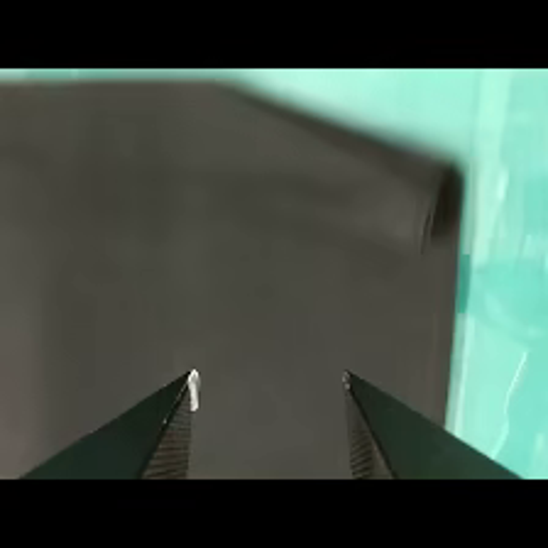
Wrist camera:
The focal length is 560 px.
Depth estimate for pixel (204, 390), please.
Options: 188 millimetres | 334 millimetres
334 millimetres

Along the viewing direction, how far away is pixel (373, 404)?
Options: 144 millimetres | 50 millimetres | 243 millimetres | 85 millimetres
144 millimetres

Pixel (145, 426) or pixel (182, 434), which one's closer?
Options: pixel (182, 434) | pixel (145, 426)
pixel (145, 426)

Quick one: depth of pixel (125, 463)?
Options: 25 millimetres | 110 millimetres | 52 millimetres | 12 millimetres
110 millimetres

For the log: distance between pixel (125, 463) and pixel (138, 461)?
4 millimetres.

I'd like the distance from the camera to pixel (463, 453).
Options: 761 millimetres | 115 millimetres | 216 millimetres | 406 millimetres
115 millimetres

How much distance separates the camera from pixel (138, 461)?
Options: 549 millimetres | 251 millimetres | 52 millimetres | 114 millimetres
114 millimetres

